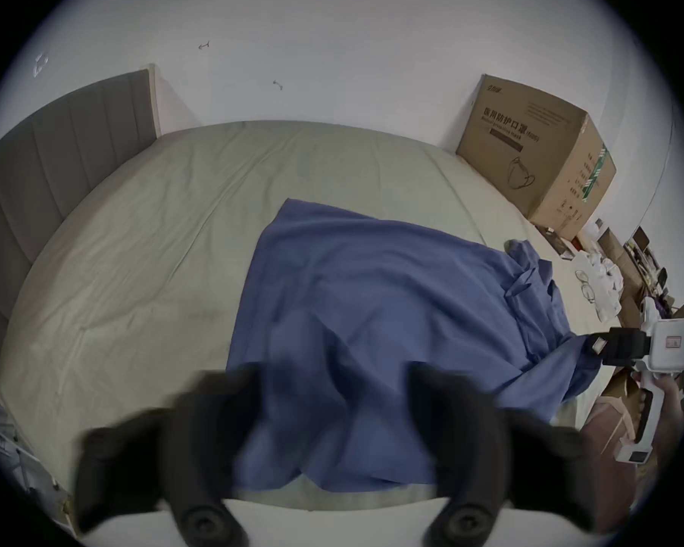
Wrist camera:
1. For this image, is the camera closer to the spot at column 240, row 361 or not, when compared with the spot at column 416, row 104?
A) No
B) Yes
B)
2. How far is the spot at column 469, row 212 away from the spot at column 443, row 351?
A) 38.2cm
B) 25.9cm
A)
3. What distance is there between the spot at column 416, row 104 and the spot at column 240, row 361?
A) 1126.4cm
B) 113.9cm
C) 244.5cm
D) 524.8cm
B)
